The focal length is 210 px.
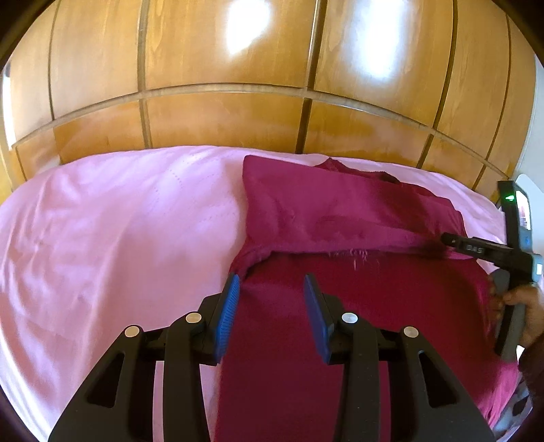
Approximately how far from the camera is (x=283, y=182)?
0.259 meters

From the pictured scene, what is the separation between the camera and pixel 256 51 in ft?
1.030

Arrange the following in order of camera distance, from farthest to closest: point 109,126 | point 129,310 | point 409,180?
point 409,180 > point 109,126 > point 129,310

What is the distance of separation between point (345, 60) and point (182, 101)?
1.211 feet

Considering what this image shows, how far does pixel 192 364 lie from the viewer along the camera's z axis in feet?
0.178

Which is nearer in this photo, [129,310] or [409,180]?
[129,310]

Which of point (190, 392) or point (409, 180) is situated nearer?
point (190, 392)

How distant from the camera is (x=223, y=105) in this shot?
1.276 ft

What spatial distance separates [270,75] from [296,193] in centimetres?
30.2

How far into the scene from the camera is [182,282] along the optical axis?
0.600 feet

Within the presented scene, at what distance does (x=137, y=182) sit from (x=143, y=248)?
14.4 centimetres

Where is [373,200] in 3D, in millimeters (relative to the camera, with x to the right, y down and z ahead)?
(137, -37, 262)

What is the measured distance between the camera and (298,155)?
42.9 cm

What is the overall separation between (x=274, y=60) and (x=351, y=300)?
449 mm

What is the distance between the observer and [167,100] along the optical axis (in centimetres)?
34.4

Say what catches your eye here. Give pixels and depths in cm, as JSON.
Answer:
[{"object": "magenta garment", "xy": [340, 218], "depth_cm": 22.9}, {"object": "pink sheet", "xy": [119, 221], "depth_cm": 22.5}]

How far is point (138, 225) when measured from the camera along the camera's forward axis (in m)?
0.224

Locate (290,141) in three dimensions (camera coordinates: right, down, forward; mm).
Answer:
(43, -203, 467)
